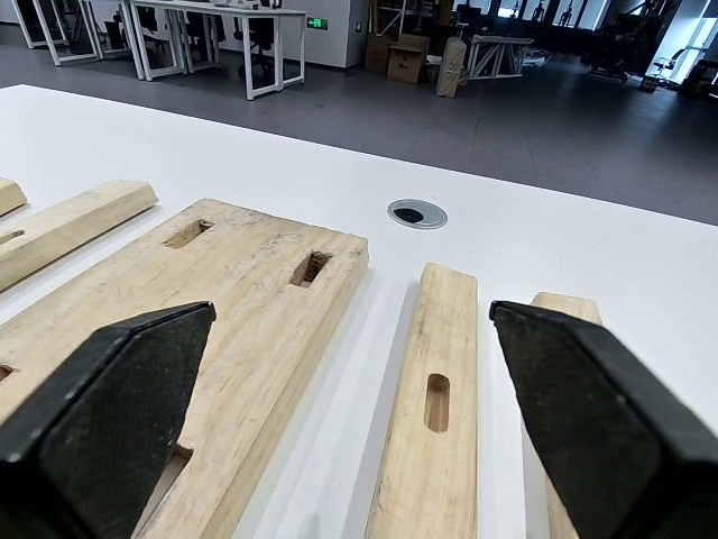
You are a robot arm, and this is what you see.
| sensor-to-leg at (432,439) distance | 14.3 cm |
